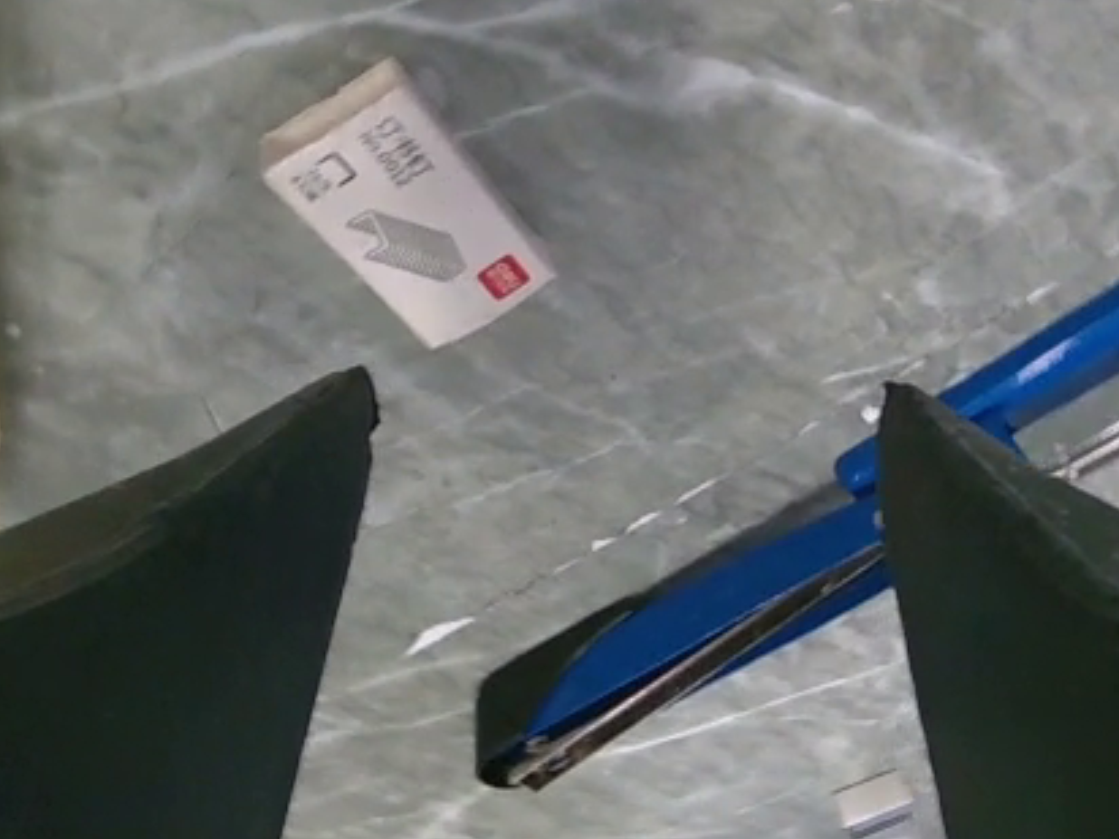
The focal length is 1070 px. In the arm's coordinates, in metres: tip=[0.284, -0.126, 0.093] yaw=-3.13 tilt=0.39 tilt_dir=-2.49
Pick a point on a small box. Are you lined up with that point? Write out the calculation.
Small box: at (376, 175)
Spot straight below the gripper: (508, 116)
Error right in the picture ≈ -0.027 m
Error up in the picture ≈ 0.000 m
Picture right, in the arm's axes = (cos(yaw), sin(yaw)) = (cos(-3.13), sin(-3.13)) = (-1.000, -0.012)
Picture up, in the arm's axes = (-sin(yaw), cos(yaw)) = (0.012, -1.000)
Move = error right · picture right + error up · picture up = -0.027 · (-1.000, -0.012) + 0.000 · (0.012, -1.000) = (0.027, 0.000) m
New position = tip + move = (0.284, -0.126) + (0.027, 0.000) = (0.311, -0.126) m
Length of the move = √(0.027² + 0.000²) = 0.027 m
Lined up (within 0.02 m)? 0.027 ≥ 0.02, so no
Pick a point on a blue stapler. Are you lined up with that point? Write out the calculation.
Blue stapler: at (563, 699)
Spot straight below the gripper: (508, 116)
Error right in the picture ≈ -0.003 m
Error up in the picture ≈ -0.181 m
Picture right, in the arm's axes = (cos(yaw), sin(yaw)) = (cos(-3.13), sin(-3.13)) = (-1.000, -0.012)
Picture up, in the arm's axes = (-sin(yaw), cos(yaw)) = (0.012, -1.000)
Move = error right · picture right + error up · picture up = -0.003 · (-1.000, -0.012) + (-0.181) · (0.012, -1.000) = (0.001, 0.181) m
New position = tip + move = (0.284, -0.126) + (0.001, 0.181) = (0.285, 0.055) m
Length of the move = √(0.001² + 0.181²) = 0.181 m
Lined up (within 0.02 m)? 0.181 ≥ 0.02, so no
